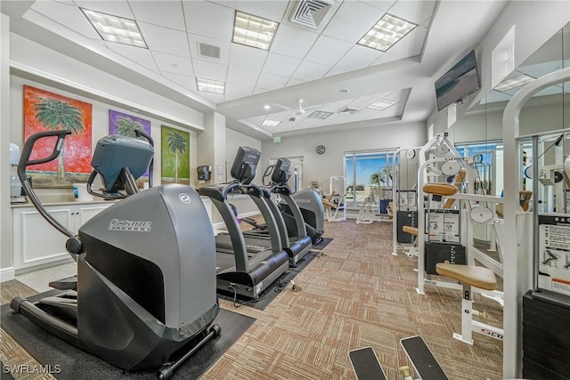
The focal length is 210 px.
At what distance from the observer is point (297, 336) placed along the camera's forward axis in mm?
1590

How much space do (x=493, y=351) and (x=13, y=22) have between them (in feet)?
20.0

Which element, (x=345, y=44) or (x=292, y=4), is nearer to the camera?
(x=292, y=4)

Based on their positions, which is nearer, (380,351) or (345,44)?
(380,351)

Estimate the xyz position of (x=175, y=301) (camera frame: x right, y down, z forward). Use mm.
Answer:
(-603, 615, 1161)

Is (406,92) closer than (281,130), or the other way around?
(406,92)

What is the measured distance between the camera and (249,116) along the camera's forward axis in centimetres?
644

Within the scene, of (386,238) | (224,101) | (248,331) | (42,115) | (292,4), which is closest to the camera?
(248,331)

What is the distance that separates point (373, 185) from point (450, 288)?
18.8ft

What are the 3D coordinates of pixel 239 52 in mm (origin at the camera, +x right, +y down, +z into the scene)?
(-795, -2391, 3639)

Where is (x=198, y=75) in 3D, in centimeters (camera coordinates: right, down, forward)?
(-180, -238, 436)

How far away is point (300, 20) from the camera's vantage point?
2916 mm

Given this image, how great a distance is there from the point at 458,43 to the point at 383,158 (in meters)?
5.24

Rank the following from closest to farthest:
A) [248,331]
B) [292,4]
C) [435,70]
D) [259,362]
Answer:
[259,362], [248,331], [292,4], [435,70]

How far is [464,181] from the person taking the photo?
262 cm

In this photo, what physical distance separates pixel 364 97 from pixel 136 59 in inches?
200

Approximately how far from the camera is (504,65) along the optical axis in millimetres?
2734

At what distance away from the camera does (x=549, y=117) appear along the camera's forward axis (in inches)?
76.2

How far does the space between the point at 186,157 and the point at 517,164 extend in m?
6.33

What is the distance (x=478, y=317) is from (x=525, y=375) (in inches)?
42.6

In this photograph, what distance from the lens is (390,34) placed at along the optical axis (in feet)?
10.5

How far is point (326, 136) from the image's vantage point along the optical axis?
8.77 meters

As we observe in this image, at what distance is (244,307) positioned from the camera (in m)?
2.00
